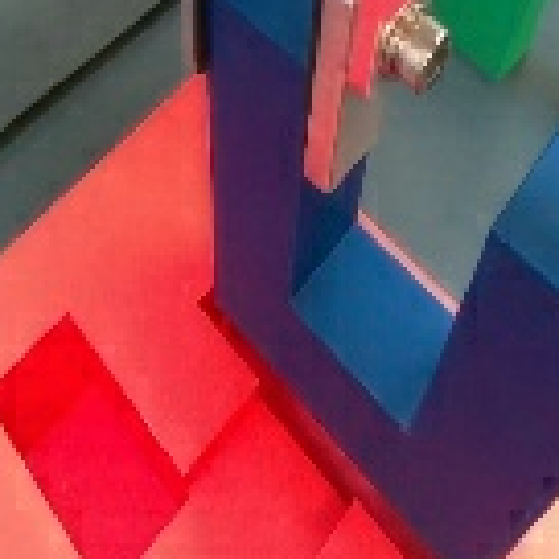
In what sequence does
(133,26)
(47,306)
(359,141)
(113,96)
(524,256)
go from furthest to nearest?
(133,26) > (113,96) > (47,306) > (359,141) > (524,256)

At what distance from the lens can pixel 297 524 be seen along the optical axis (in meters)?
0.207

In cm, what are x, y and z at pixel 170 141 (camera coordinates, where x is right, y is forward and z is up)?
(-4.4, 25.4, 4.2)

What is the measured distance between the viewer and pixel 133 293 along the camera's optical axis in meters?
0.226

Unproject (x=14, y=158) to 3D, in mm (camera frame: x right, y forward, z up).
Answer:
(-135, 317, 46)

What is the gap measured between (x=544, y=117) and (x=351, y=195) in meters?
0.195

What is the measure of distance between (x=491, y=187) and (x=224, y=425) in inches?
7.03

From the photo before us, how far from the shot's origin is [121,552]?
235 mm

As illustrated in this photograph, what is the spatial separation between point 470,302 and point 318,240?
0.060m

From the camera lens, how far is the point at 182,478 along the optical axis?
20.6 cm

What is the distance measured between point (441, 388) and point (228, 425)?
7.9cm

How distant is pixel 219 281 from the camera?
218 mm

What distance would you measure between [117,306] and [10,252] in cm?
4.5

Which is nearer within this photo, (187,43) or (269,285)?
(187,43)

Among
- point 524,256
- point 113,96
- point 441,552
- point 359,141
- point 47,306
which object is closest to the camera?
point 524,256

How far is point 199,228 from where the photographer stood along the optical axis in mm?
238

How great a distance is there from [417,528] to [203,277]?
0.306 feet

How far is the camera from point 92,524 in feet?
0.784

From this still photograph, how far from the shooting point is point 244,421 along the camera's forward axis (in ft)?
0.716

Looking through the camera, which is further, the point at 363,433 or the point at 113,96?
the point at 113,96

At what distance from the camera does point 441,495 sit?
0.591 ft

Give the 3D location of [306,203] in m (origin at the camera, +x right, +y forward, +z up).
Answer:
(0.007, 0.166, 0.015)

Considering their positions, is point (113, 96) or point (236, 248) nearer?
point (236, 248)
